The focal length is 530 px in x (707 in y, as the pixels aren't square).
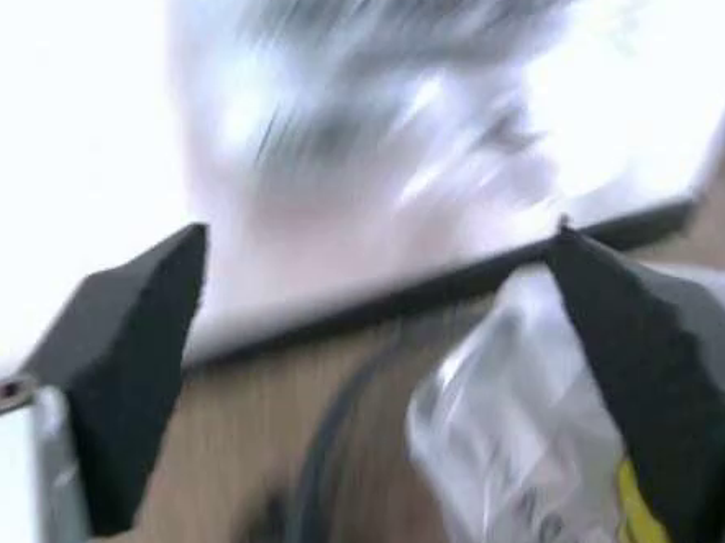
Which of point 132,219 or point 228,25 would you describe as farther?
point 132,219

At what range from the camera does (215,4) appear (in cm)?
30.4

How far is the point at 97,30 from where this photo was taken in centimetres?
32.7

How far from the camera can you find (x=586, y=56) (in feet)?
1.327

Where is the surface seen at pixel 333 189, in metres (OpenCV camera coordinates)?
(-0.021, -0.045, 0.392)

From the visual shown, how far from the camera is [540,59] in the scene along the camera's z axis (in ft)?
1.314

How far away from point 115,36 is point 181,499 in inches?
11.71

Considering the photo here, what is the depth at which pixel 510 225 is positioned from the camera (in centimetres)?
60.6

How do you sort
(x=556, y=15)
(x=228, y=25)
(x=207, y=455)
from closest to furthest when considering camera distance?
1. (x=228, y=25)
2. (x=556, y=15)
3. (x=207, y=455)

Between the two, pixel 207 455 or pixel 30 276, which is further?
pixel 207 455

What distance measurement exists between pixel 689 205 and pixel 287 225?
0.558 metres

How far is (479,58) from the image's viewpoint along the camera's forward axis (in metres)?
0.389

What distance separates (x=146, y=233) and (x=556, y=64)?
336 mm

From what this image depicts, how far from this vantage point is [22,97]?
1.093ft

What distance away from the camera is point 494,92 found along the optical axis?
40.6cm

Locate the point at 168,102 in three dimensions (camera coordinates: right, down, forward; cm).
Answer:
(-13.8, -9.0, 37.2)

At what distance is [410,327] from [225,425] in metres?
0.230

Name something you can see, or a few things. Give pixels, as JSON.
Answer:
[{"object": "garbage bag", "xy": [519, 432]}]
